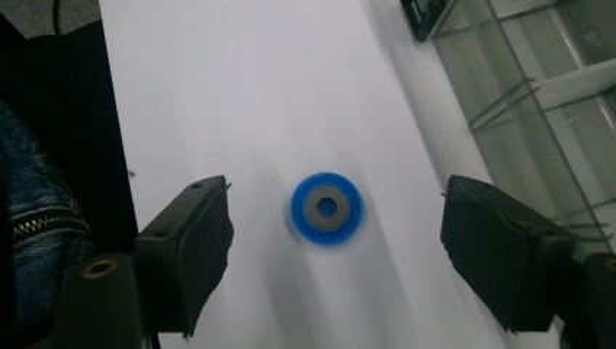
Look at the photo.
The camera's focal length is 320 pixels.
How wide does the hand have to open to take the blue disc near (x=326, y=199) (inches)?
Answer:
around 1.1 inches
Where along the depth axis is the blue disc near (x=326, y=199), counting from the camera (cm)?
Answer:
around 12.7 centimeters
